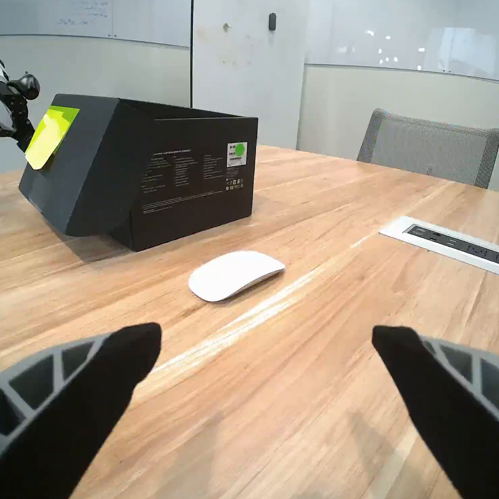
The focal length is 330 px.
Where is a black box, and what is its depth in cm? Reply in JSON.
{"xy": [148, 175], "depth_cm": 37.8}
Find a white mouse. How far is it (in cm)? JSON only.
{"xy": [238, 270], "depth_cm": 34.1}
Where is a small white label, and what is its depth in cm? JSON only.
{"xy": [238, 147], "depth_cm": 47.0}
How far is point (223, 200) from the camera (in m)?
0.478
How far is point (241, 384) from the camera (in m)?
0.229
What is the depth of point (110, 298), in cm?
30.8
